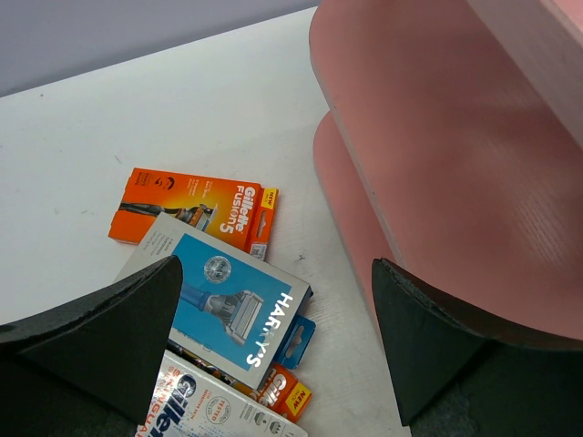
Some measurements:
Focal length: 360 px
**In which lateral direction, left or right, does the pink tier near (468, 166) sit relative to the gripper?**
right

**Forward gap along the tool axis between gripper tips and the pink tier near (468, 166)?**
about 10.4 centimetres

